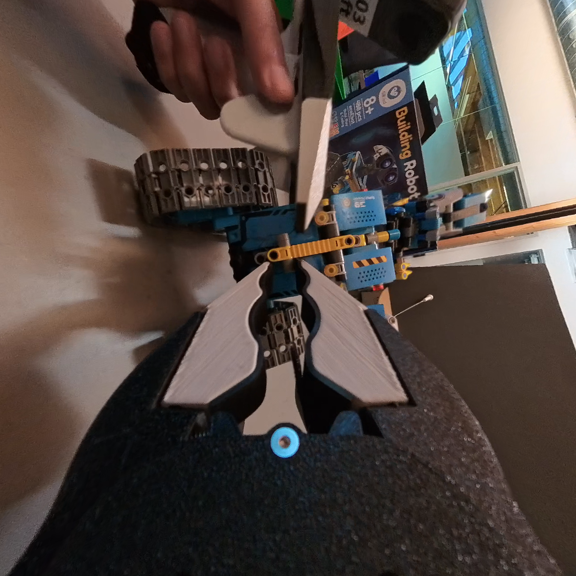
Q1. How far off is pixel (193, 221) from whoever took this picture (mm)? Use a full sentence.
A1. Pixel (193, 221) is at a depth of 167 mm.

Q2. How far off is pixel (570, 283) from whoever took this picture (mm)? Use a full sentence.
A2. Pixel (570, 283) is at a depth of 2806 mm.

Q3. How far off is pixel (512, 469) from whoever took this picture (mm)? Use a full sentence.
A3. Pixel (512, 469) is at a depth of 352 mm.

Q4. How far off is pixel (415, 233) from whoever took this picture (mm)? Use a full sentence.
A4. Pixel (415, 233) is at a depth of 180 mm.

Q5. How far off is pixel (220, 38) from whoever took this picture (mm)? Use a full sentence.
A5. Pixel (220, 38) is at a depth of 144 mm.

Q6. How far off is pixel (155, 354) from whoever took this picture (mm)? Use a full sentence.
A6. Pixel (155, 354) is at a depth of 77 mm.

